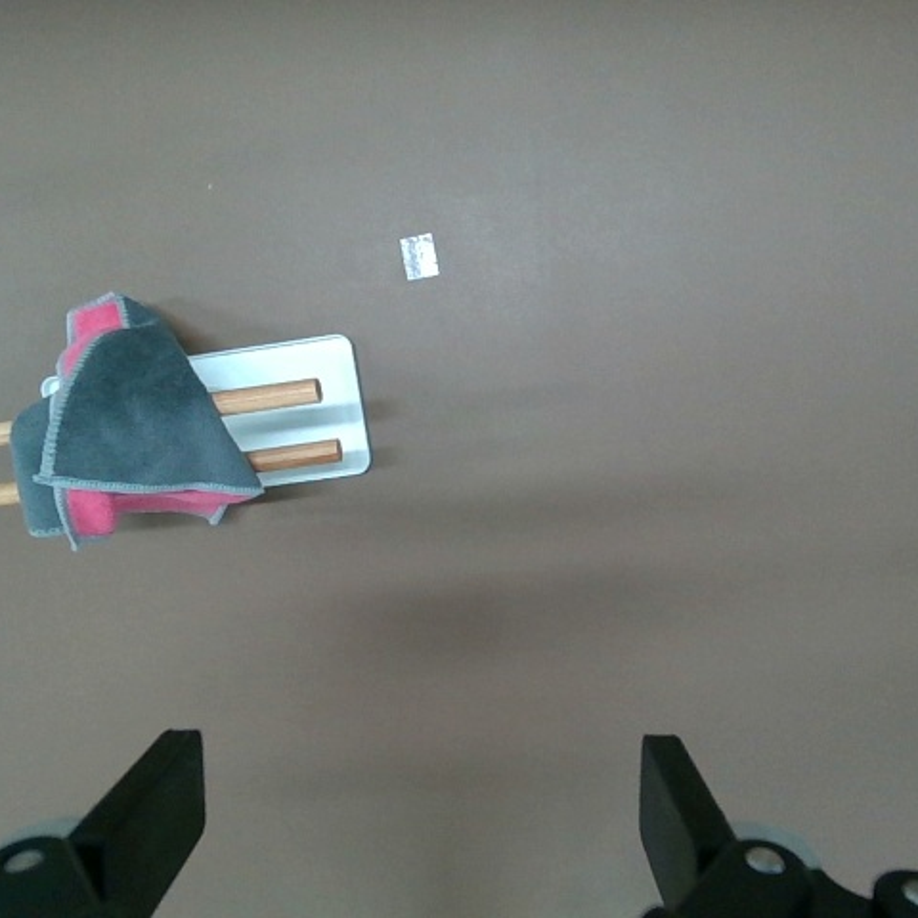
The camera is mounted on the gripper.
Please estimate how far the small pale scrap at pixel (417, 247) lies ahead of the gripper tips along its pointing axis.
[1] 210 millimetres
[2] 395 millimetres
2
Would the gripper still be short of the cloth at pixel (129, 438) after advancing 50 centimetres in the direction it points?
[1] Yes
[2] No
2
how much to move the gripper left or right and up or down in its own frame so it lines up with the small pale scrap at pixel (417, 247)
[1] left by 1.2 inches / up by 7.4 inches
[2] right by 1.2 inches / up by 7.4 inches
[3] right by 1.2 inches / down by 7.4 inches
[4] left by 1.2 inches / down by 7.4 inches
1
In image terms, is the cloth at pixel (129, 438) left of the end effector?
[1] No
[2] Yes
2
